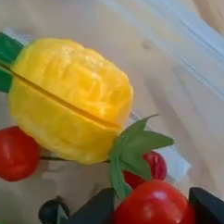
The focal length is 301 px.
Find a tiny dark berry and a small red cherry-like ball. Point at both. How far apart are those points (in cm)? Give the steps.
Tiny dark berry: at (52, 210), depth ~ 15.3 cm
Small red cherry-like ball: at (12, 154), depth ~ 13.3 cm
Offset in the image plane ~ 3.2 cm
Depth offset = 15.3 - 13.3 = 2.0 cm
Straight-line distance = sqrt(offset in the image plane**2 + depth offset**2) = sqrt(3.2**2 + 2.0**2) = 3.8 cm
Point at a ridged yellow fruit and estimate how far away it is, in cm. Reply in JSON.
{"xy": [70, 97], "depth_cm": 11.8}
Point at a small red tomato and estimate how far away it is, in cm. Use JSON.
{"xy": [155, 222], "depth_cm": 8.7}
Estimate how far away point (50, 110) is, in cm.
12.1
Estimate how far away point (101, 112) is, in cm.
12.2
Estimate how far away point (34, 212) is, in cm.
16.0
